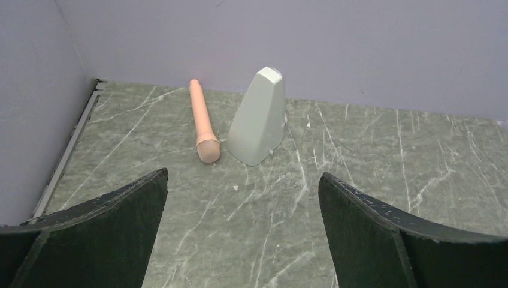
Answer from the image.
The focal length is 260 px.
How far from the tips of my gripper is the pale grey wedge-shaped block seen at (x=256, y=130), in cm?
I estimate 34.0 cm.
